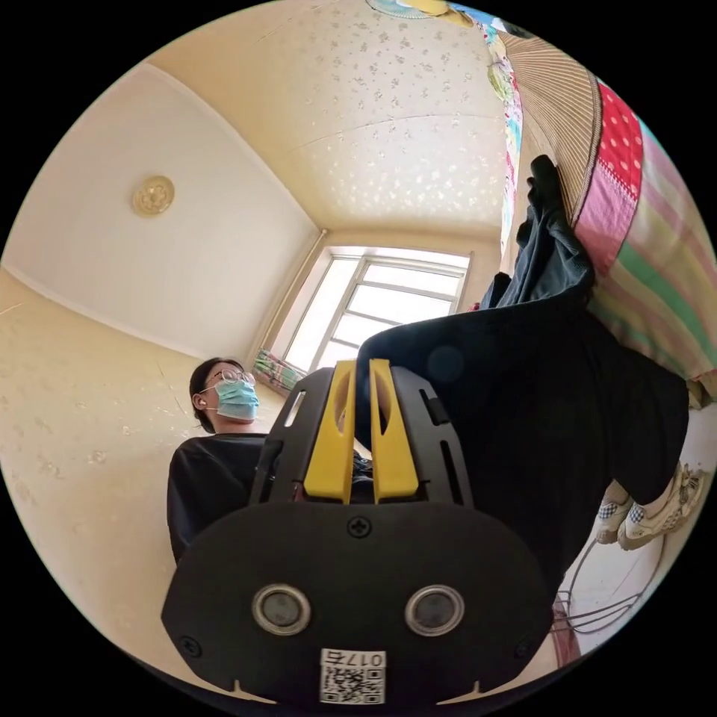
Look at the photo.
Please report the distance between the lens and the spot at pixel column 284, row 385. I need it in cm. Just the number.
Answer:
215.9
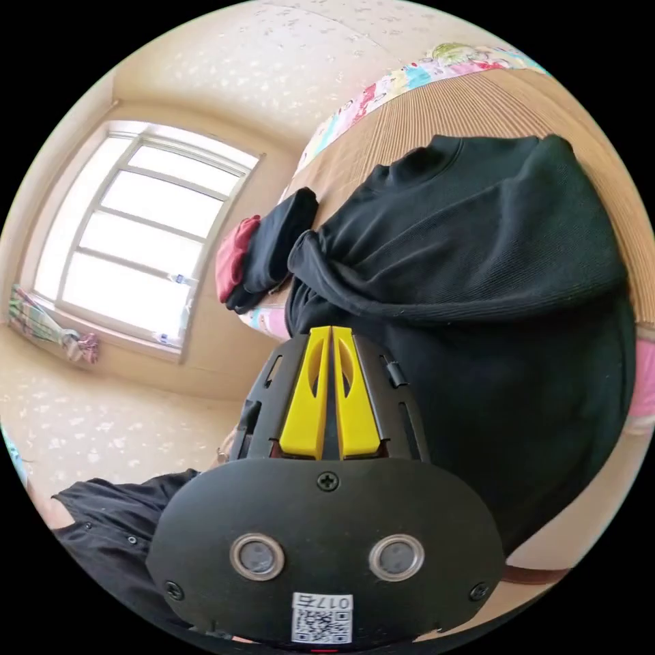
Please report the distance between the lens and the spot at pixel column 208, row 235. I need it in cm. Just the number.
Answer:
122.3
